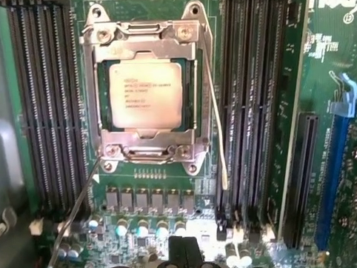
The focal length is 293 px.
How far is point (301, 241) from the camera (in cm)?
20.2
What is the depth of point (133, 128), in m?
0.18
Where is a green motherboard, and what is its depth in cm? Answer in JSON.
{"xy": [339, 63], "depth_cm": 16.5}
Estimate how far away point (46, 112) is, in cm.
18.9
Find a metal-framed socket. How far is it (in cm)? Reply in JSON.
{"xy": [147, 35], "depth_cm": 16.5}
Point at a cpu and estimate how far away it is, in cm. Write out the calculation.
Pixel: (145, 92)
Edges: (109, 95), (182, 95)
Apparent size = 182 - 109 = 73 px
Real size: about 4.4 cm
Distance from the camera = focal length * real size / apparent size = 293 * 4.4 / 73 = 17.7 cm
